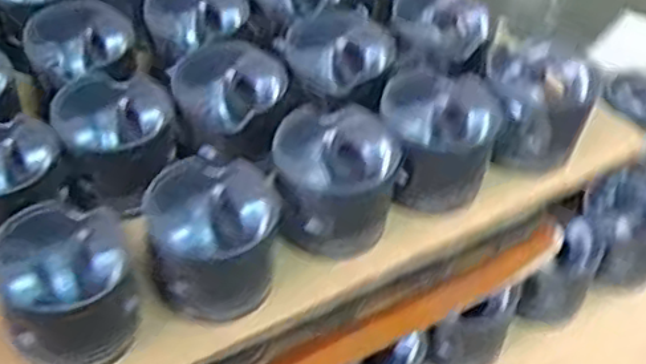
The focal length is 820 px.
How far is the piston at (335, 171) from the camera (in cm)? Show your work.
Edge pixels: (336, 109), (335, 258)
True size ≈ 11.2 cm
Size in the image = √((336 − 335)² + (258 − 109)²) = 149 px
Distance from the camera = focal length × true size ÷ size in the image = 820 × 11.2 ÷ 149 = 61.6 cm
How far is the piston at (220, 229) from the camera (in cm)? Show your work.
Edge pixels: (209, 160), (210, 322)
True size ≈ 11.5 cm
Size in the image = √((210 − 209)² + (322 − 160)²) = 162 px
Distance from the camera = focal length × true size ÷ size in the image = 820 × 11.5 ÷ 162 = 58.2 cm
